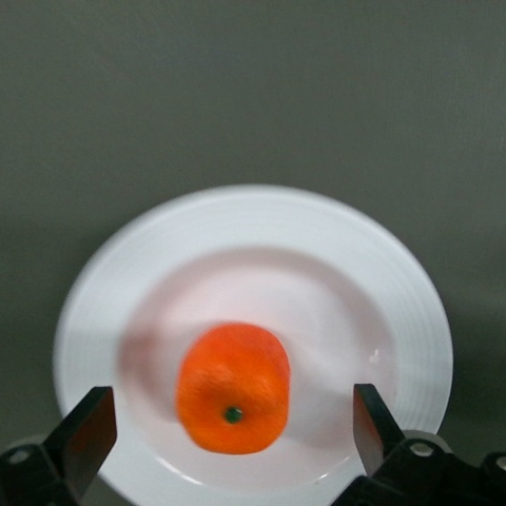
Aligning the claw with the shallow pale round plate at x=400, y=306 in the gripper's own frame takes 0.09 m right and 0.03 m up.
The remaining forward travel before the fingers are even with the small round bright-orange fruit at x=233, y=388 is 0.04 m.
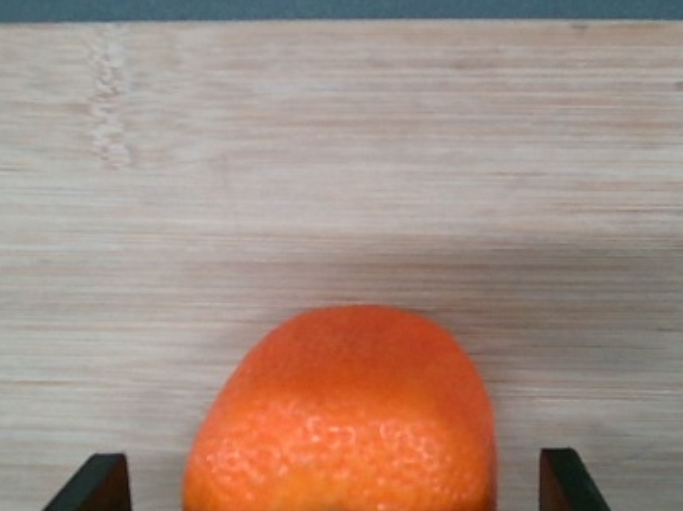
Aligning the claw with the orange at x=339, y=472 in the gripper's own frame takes 0.00 m right and 0.02 m up.
